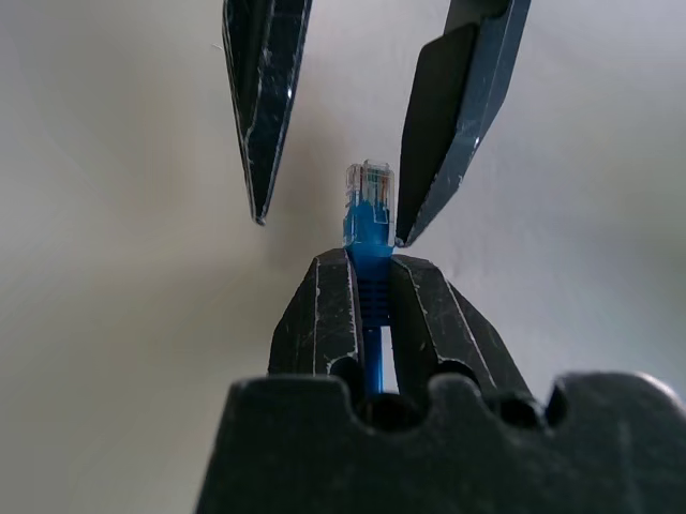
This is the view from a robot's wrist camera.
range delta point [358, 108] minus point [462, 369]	0.07 meters
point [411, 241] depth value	0.10 meters
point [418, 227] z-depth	0.10 meters
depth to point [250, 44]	0.08 meters
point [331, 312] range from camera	0.07 meters
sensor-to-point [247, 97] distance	0.08 meters
